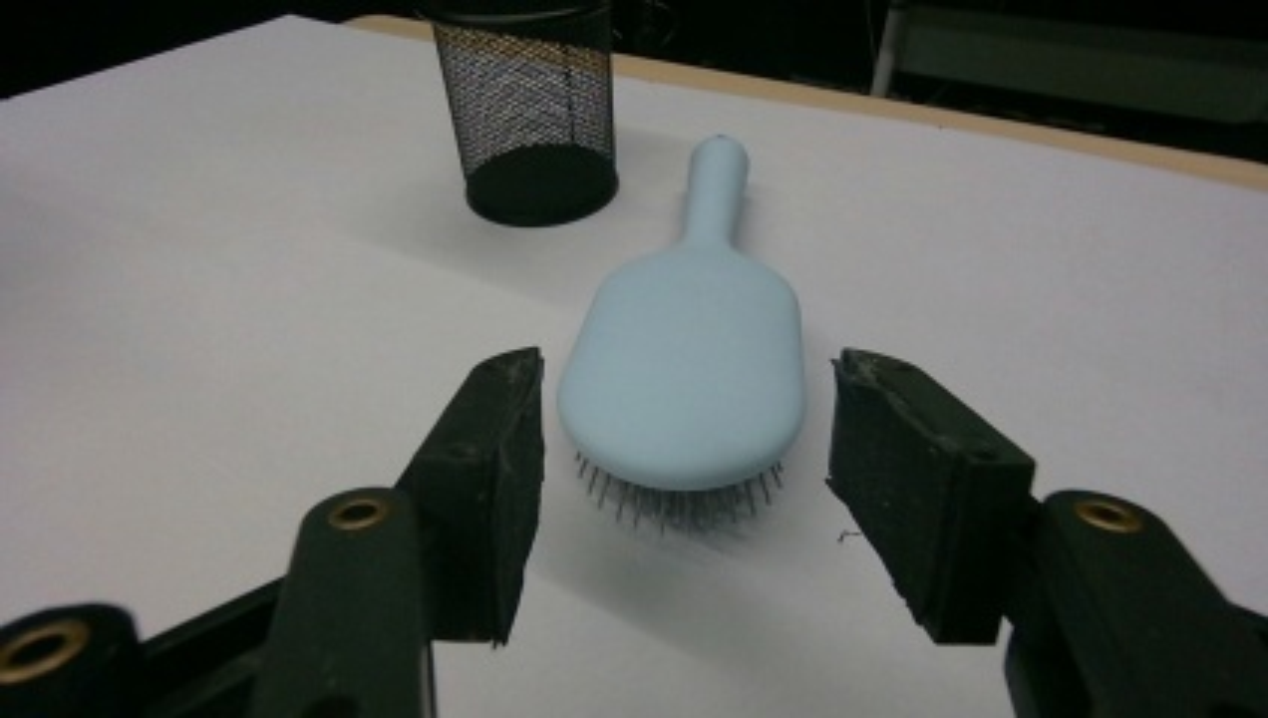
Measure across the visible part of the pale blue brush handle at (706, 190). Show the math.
Actual span ≈ 2.4 cm
Opposite edges: (688, 188), (741, 194)
Apparent span = √((741 - 688)² + (194 - 188)²) = 53 px
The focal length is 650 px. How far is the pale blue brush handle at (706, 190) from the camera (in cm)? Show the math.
Depth = focal length × actual span / apparent span = 650 × 2.4 / 53 = 29.4 cm
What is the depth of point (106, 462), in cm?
22.1
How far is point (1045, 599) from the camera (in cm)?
6.2
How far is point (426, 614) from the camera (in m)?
0.056
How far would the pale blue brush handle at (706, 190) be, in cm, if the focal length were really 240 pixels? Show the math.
Depth = focal length × actual span / apparent span = 240 × 2.4 / 53 = 10.9 cm
